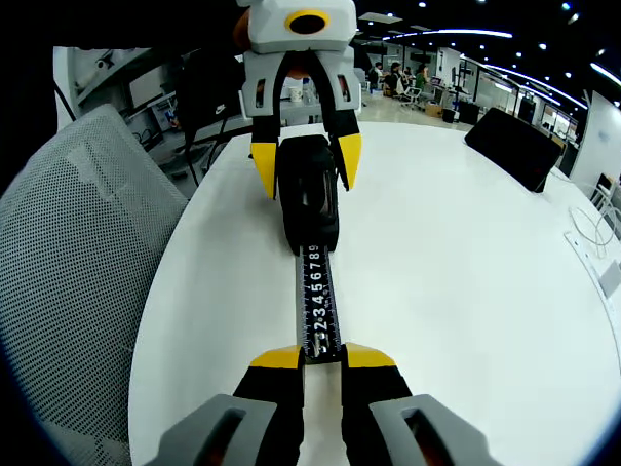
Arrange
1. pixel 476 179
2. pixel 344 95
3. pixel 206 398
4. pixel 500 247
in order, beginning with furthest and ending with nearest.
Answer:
pixel 476 179, pixel 500 247, pixel 344 95, pixel 206 398

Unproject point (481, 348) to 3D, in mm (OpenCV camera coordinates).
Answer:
(128, 85, 108)

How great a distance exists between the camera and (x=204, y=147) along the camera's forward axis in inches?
55.62

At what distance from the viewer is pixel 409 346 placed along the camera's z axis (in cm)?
12.3

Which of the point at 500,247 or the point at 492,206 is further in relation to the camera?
the point at 492,206

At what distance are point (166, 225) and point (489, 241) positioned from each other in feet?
1.275

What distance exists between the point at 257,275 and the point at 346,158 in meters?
0.123

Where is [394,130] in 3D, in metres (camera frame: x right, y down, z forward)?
(0.193, -0.239, 0.440)

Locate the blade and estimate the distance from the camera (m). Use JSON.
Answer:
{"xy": [318, 289], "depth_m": 0.148}

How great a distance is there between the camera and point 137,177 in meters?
0.201

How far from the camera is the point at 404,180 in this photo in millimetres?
274

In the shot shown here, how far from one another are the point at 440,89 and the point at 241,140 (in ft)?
14.515

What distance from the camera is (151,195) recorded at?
222 millimetres

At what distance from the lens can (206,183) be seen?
0.308m

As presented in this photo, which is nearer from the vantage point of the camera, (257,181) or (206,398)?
(206,398)

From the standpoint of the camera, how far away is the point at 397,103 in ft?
12.029

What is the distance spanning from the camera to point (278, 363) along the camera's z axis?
8.1cm

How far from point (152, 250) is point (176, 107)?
115.7 cm
